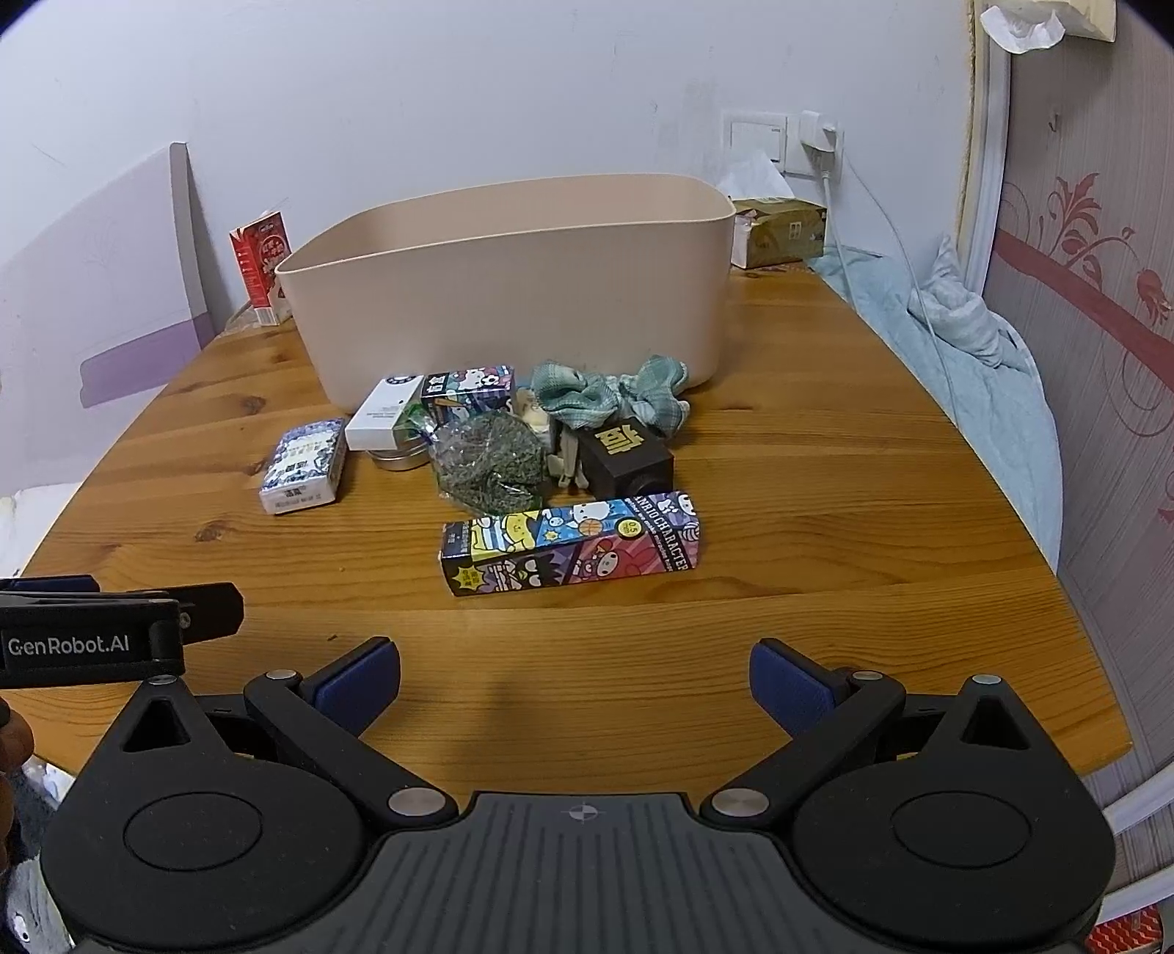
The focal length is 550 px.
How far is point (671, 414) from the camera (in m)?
0.28
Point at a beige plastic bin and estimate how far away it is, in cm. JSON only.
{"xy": [601, 273], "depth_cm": 27.4}
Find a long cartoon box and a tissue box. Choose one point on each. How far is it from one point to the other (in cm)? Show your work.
Long cartoon box: at (593, 541), depth: about 23.0 cm
Tissue box: at (772, 230), depth: about 50.4 cm
Gap in the image plane: about 37.2 cm
Depth gap = 50.4 - 23.0 = 27.4 cm
Total distance = sqrt(gap in the image plane^2 + depth gap^2) = sqrt(37.2^2 + 27.4^2) = 46.2 cm
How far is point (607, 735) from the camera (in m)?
0.19
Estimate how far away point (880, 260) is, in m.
0.64
